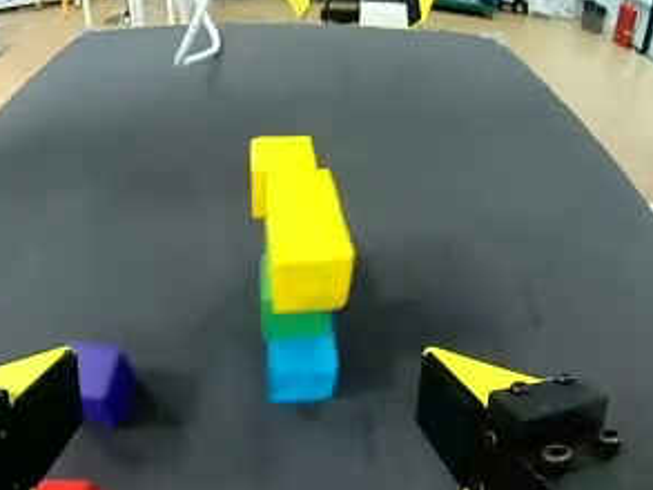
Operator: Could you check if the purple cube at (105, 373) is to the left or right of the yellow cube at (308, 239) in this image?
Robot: left
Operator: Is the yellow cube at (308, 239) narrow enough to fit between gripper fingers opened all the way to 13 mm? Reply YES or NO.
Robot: NO
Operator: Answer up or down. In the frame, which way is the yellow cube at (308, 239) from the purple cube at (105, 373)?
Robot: up
